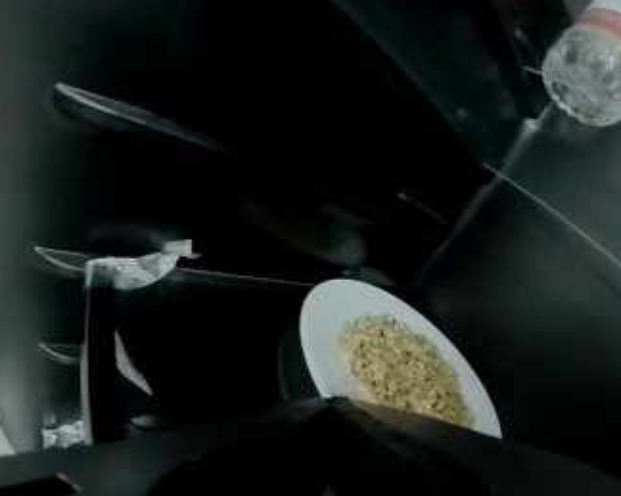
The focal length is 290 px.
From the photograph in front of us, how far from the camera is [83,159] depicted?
98 mm

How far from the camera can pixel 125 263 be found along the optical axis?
116 millimetres

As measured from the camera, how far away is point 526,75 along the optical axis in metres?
0.146

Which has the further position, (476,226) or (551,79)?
(476,226)

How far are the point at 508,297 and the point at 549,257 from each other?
0.131 feet

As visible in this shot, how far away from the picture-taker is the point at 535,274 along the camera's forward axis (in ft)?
0.547

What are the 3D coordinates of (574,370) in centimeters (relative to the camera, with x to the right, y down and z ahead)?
(16.8, 7.8, 13.4)

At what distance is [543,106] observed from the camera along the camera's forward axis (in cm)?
16.6

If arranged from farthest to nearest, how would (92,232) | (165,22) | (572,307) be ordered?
(572,307) > (92,232) > (165,22)

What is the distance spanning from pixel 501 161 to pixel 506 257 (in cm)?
7.4

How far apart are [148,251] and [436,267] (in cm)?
20.3

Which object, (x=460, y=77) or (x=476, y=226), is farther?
(x=476, y=226)

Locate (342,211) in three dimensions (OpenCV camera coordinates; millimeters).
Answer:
(19, -22, 173)

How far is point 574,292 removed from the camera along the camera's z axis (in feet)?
0.480

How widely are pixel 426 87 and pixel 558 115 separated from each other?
0.124 meters

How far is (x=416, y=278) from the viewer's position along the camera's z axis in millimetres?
234

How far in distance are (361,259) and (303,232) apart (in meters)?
0.059

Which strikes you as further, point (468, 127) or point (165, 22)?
point (468, 127)

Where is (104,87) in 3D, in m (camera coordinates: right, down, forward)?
(-0.075, -0.059, 0.087)

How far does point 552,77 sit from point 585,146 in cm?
5.6

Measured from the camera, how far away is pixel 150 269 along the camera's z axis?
4.77 inches

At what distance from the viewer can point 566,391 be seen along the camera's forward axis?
0.436 feet

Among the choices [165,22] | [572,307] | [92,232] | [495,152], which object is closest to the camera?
[165,22]
